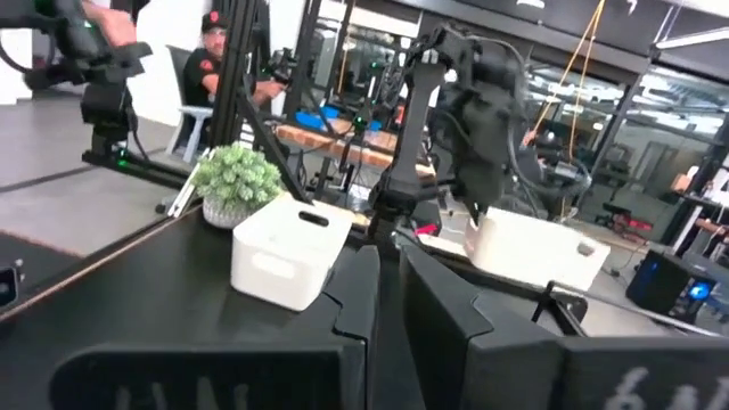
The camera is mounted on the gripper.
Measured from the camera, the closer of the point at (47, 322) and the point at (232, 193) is the point at (47, 322).
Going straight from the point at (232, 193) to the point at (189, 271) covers 17cm.
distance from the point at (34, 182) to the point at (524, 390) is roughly 341cm
